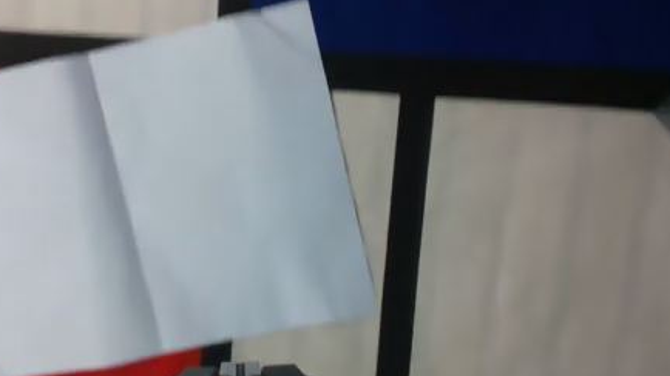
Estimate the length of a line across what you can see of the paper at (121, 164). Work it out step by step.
True span: about 20.4 cm
Edge pixels: (96, 52), (165, 351)
Span in the image = sqrt((165 - 96)^2 + (351 - 52)^2) = 307 px
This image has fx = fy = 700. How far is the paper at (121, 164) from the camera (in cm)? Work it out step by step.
Distance = focal length * true span / span in the image = 700 * 20.4 / 307 = 46.5 cm
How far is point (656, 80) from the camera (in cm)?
41.4
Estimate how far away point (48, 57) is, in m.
0.456
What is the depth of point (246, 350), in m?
0.466
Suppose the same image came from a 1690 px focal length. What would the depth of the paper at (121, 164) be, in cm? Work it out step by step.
Distance = focal length * true span / span in the image = 1690 * 20.4 / 307 = 112.3 cm
